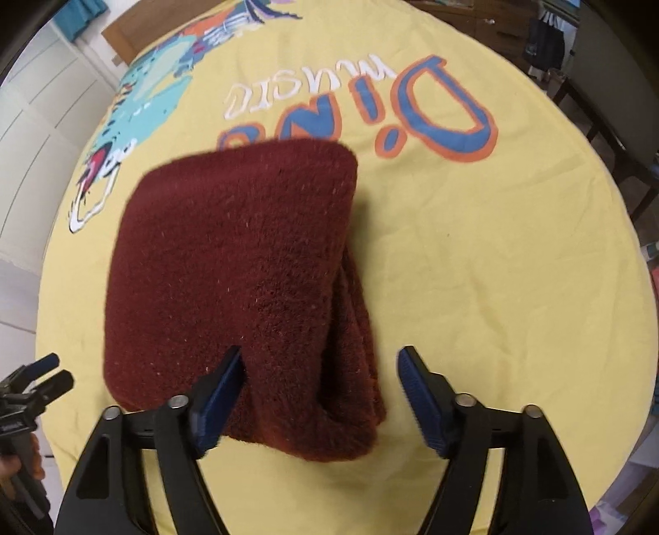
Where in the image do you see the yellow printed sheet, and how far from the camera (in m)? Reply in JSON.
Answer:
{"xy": [473, 268], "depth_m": 0.182}

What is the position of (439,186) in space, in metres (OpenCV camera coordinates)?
(0.106, -0.087, 0.205)

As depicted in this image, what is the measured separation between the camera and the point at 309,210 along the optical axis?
149 mm

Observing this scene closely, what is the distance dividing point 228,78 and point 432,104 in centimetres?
40.6

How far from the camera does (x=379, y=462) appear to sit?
0.159m

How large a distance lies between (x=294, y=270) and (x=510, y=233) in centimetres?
19.0

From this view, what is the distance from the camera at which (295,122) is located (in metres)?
0.268

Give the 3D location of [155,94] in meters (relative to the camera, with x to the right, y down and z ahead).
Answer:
(-0.525, -0.580, 0.493)

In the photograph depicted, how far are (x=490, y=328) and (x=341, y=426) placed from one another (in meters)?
0.134

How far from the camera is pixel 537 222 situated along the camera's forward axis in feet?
0.572

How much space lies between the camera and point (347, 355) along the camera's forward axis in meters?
0.149

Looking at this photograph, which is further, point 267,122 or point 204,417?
point 267,122

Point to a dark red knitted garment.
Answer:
[239,279]

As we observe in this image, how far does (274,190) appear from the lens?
154 millimetres

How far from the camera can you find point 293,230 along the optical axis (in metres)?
0.146

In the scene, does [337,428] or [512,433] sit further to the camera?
[337,428]

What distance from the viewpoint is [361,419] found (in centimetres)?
13.6

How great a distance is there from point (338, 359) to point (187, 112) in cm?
51.3

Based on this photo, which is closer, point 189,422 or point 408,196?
point 189,422
